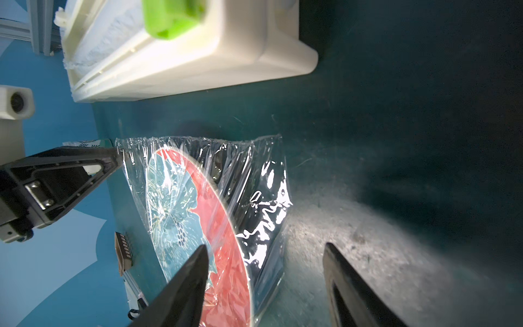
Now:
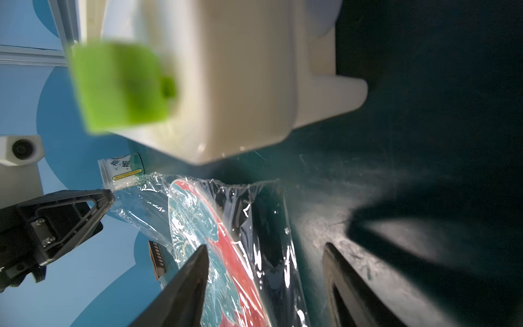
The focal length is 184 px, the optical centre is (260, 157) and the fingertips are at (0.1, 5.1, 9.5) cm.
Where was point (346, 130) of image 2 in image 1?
[304, 91]
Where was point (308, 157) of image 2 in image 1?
[277, 116]
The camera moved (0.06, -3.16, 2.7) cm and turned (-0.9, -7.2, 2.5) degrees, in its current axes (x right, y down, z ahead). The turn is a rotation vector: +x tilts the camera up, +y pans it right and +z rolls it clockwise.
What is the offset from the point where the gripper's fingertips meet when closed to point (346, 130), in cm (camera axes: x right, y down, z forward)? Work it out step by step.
Same point in image 1: (304, 91)
Lens distortion: small
With the camera's turn undone = (304, 91) rotated by (0.9, 7.2, -2.5) degrees = (327, 83)
Parallax in y = 83 − 130 = -47 px
Pixels from centre = 83 − 157 = -74 px
Depth = (focal length × move down − pixels from centre × move ahead) / parallax = (184 × (-3.16) − (-74) × 2.7) / (-47) = (-581.44 − (-199.8)) / (-47) = -381.64 / (-47) = 8.1 cm
Right of the camera = (x − centre x) × depth / focal length = (346 − 260) × 8.1 / 184 = 3.8 cm
Down from the camera = (y − centre y) × depth / focal length = (130 − 157) × 8.1 / 184 = -1.2 cm
From the fingertips = (right, down, depth) − fingertips = (3.8, -1.2, 8.1) − (0.1, 5.1, 9.5) = (3.7, -6.3, -1.4) cm
If I closed now, would that point be between the fingertips? no
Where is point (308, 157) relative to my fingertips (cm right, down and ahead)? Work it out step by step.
Same point in image 1: (277, 116)
Lens distortion: small
With the camera's turn undone = (277, 116) rotated by (0.9, 7.2, -2.5) degrees = (299, 111)
Parallax in y = 111 − 157 = -46 px
Pixels from centre = 111 − 157 = -46 px
Depth = (focal length × move down − pixels from centre × move ahead) / parallax = (184 × (-3.16) − (-46) × 2.7) / (-46) = (-581.44 − (-124.2)) / (-46) = -457.24 / (-46) = 9.9 cm
Right of the camera = (x − centre x) × depth / focal length = (308 − 260) × 9.9 / 184 = 2.6 cm
Down from the camera = (y − centre y) × depth / focal length = (157 − 157) × 9.9 / 184 = 0.0 cm
From the fingertips = (right, down, depth) − fingertips = (2.6, 0.0, 9.9) − (0.1, 5.1, 9.5) = (2.5, -5.1, 0.4) cm
If I closed now, would that point be between the fingertips? no
